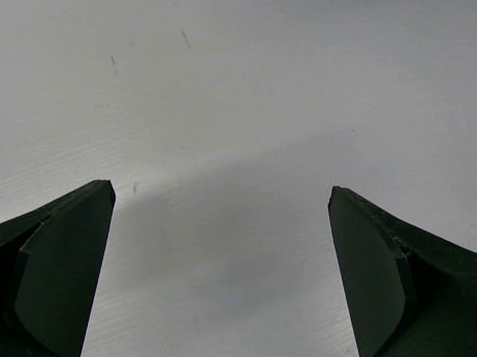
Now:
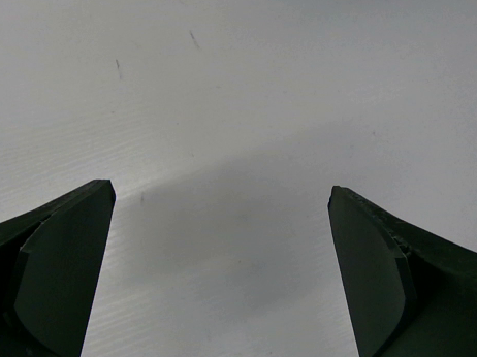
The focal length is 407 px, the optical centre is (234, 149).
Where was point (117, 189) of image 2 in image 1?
[111, 178]
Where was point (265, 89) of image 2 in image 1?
[253, 86]
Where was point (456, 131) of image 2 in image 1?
[430, 129]
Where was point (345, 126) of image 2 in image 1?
[327, 123]
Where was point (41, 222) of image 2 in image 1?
on the gripper
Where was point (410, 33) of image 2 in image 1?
[388, 37]
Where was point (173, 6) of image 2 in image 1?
[167, 7]
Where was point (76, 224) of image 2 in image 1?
on the gripper
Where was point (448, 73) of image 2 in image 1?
[423, 76]
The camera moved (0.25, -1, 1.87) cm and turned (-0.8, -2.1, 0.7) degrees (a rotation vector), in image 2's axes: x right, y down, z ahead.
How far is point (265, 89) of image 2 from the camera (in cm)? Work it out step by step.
Same point in image 1: (253, 86)
Lens distortion: small
Without the rotation = (253, 86) rotated by (0.8, 2.1, -0.7) degrees = (267, 80)
Shift in y = 80 - 89 = -9 px, too small to triangulate
Estimated depth ≈ 33.3 cm
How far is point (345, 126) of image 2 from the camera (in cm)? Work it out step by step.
Same point in image 1: (327, 123)
Lens distortion: small
Without the rotation = (327, 123) rotated by (0.8, 2.1, -0.7) degrees = (343, 116)
Shift in y = 116 - 126 = -10 px
Pixels from centre = 116 - 149 = -33 px
Depth = (focal length * move down - pixels from centre * move ahead) / shift = (407 * (-1) - (-33) * 1.87) / (-10) = (-407 - (-61.71)) / (-10) = -345.29 / (-10) = 34.5 cm
